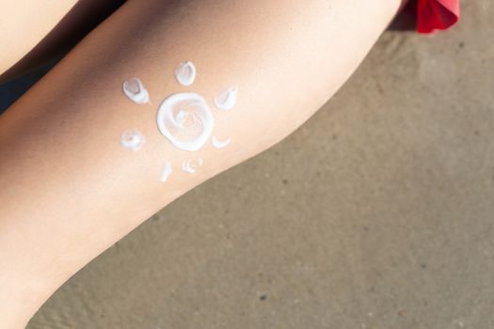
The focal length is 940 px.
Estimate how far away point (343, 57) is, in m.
0.649
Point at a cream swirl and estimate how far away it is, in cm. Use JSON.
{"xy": [185, 120], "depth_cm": 63.4}
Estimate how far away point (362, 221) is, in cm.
83.7
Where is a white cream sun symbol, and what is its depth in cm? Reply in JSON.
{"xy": [181, 117], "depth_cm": 63.2}
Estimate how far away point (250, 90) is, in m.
0.630
